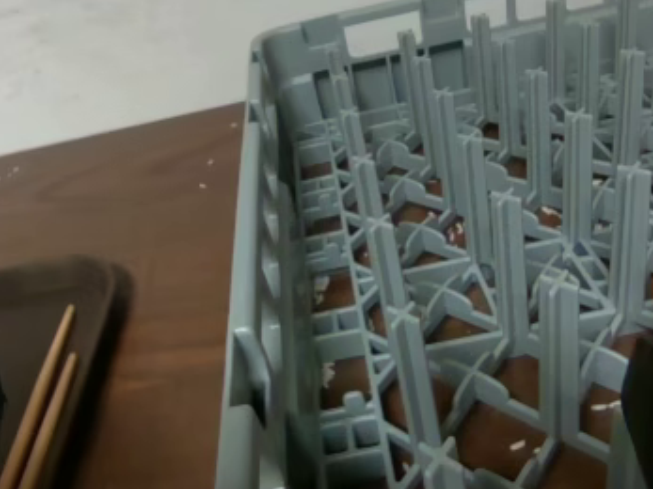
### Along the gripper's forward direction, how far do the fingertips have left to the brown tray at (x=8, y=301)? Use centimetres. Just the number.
26.0

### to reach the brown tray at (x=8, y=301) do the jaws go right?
no

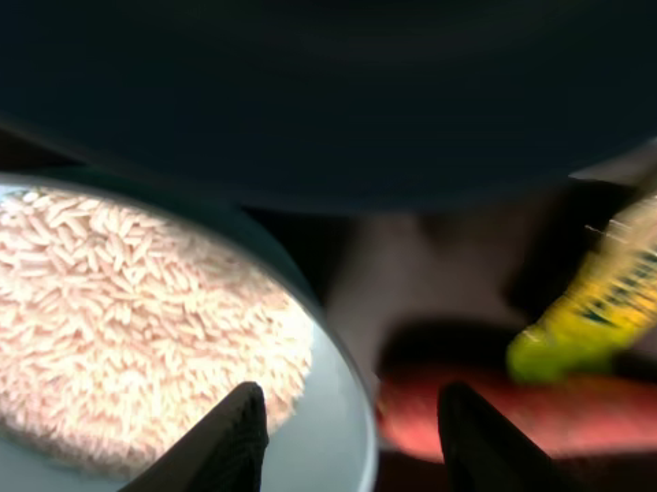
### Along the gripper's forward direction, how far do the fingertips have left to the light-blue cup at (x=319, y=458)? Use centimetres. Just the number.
1.9

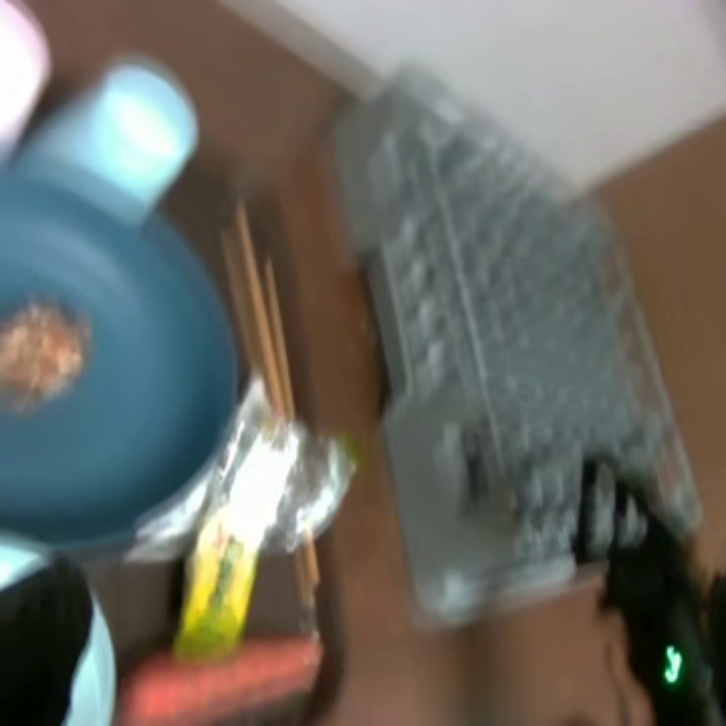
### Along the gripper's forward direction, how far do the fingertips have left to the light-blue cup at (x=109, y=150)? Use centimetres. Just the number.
29.7

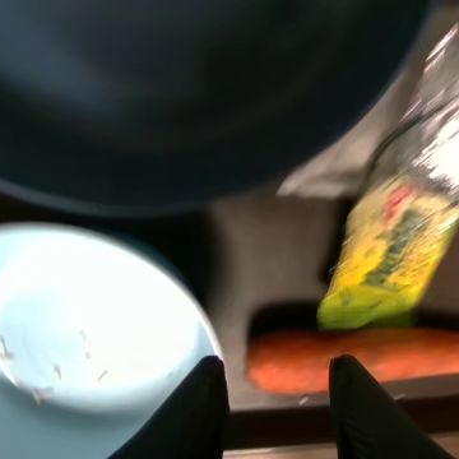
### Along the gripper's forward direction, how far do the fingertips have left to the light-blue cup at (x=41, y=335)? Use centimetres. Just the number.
7.5

